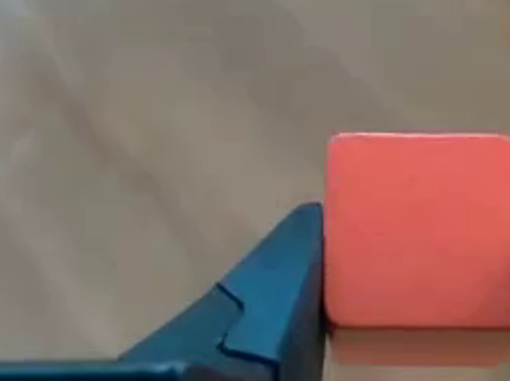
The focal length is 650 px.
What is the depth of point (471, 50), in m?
0.18
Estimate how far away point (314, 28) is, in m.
0.18
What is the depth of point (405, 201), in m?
0.09
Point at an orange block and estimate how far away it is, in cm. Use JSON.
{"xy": [429, 280], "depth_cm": 8.7}
